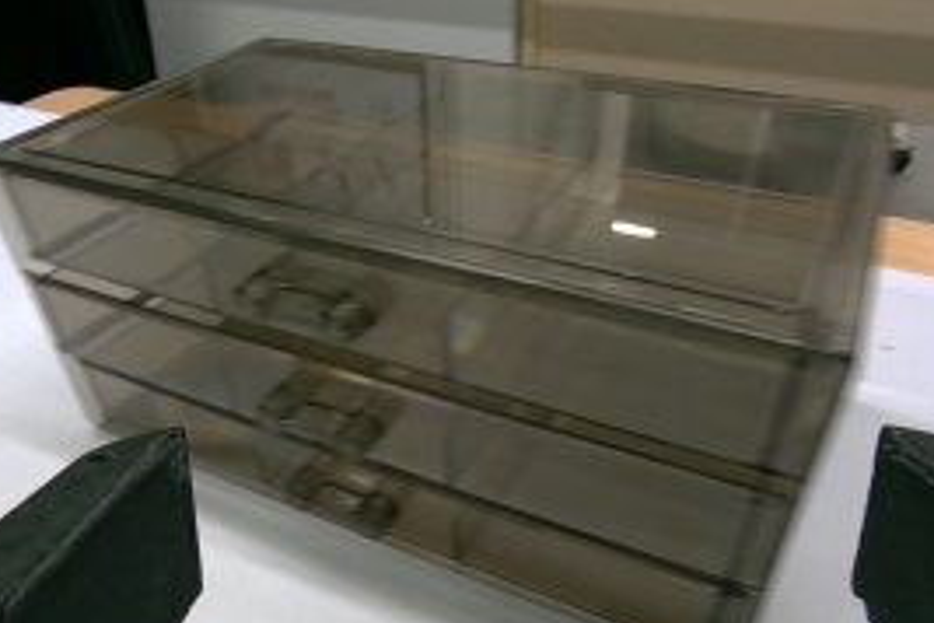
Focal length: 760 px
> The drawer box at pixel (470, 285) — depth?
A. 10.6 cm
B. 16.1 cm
B.
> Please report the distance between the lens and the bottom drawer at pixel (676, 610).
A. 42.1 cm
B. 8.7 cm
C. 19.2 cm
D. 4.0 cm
C.
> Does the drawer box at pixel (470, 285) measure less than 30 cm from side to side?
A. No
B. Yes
B.
